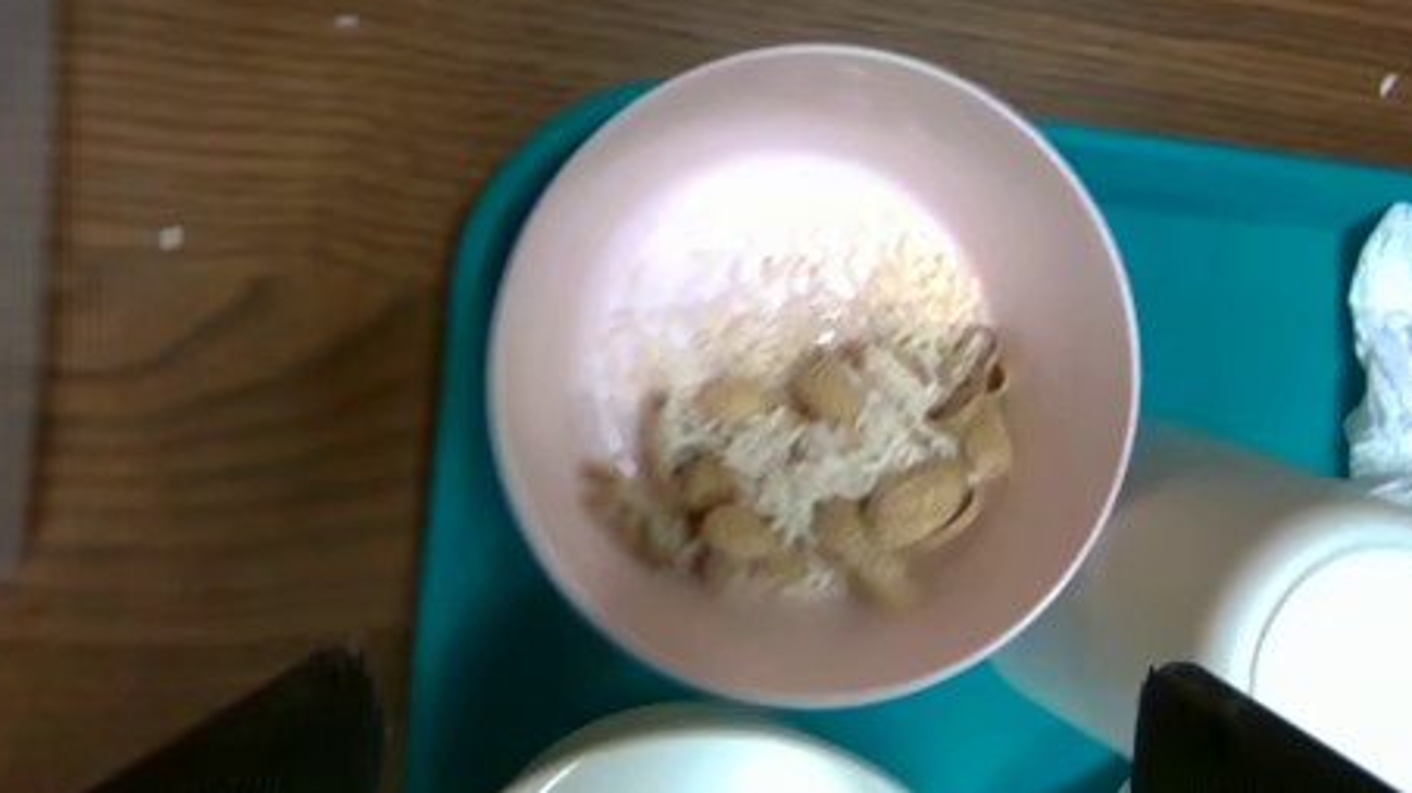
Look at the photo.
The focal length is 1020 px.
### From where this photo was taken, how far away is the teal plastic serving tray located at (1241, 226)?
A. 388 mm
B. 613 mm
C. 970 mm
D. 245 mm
D.

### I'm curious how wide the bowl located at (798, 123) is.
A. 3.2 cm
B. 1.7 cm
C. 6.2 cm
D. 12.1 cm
D.

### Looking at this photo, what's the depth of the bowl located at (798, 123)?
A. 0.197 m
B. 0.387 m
A.

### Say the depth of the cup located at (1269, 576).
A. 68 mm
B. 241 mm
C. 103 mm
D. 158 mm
D.

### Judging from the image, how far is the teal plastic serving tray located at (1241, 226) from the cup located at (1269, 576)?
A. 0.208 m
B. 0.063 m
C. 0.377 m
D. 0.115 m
D.

